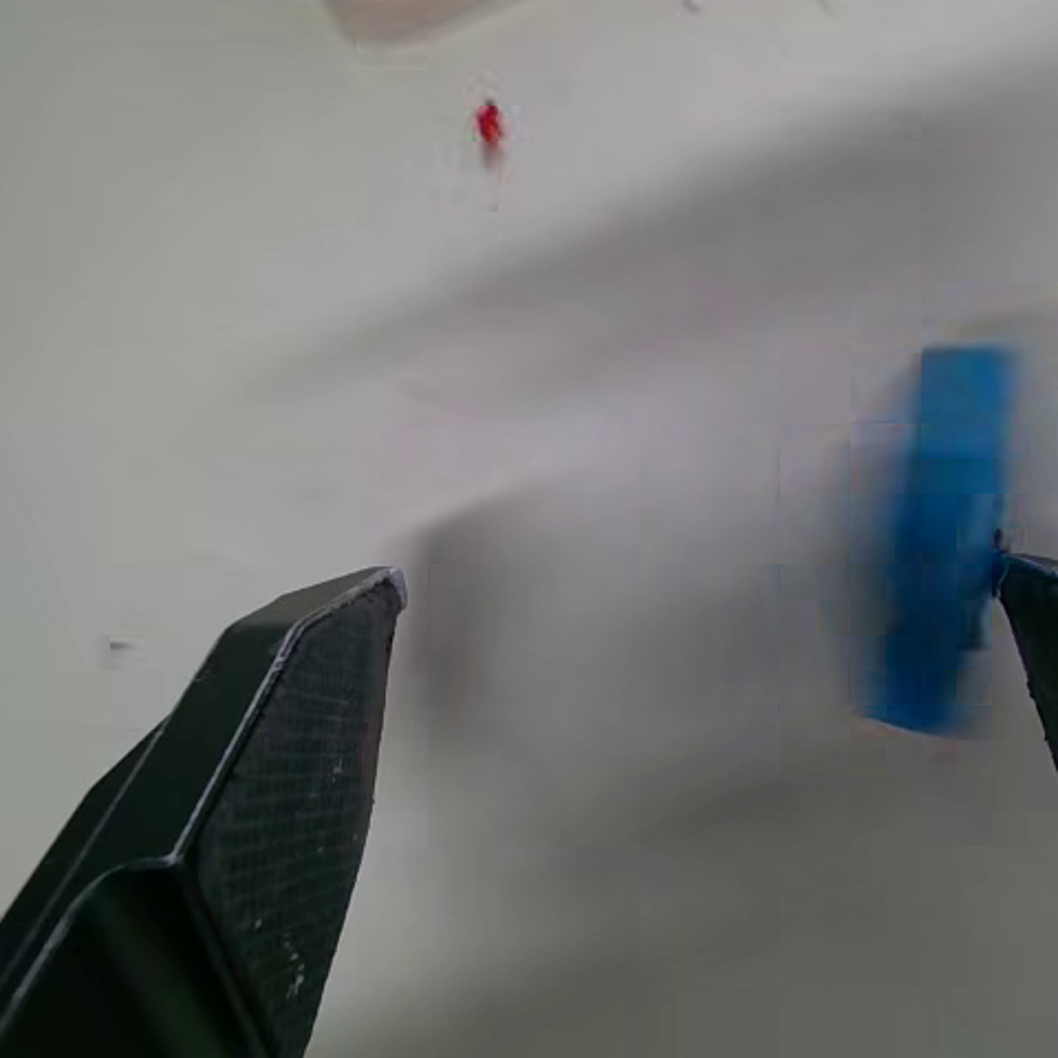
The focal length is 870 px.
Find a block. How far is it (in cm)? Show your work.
Position in the image: (940, 541)
Opposite edges: (901, 729), (978, 346)
Size in the image = √((978 − 901)² + (729 − 346)²) = 391 px
Real size ≈ 4.9 cm
Depth = focal length × real size ÷ size in the image = 870 × 4.9 ÷ 391 = 10.9 cm
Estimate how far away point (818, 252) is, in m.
0.117
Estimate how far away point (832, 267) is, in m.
0.116
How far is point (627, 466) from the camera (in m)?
0.116
